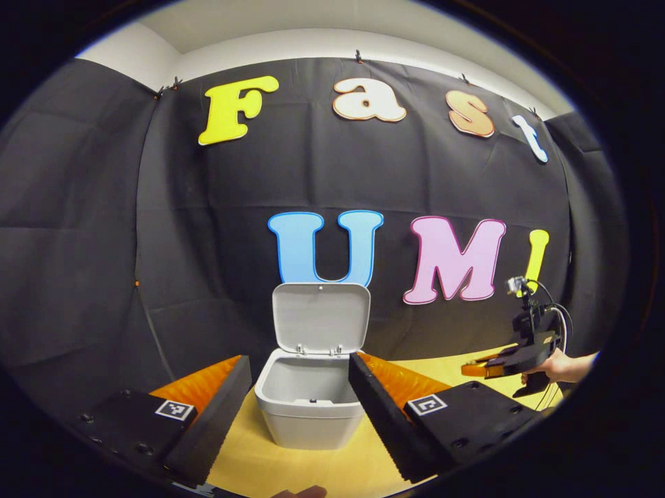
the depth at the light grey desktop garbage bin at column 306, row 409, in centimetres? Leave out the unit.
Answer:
28.3
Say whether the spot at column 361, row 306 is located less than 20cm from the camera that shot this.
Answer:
No
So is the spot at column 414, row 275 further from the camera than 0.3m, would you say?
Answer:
Yes
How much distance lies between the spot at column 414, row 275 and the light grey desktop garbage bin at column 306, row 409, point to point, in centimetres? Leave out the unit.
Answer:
51.8
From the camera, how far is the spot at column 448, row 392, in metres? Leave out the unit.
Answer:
0.069
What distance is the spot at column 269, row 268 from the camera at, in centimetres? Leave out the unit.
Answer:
66.8
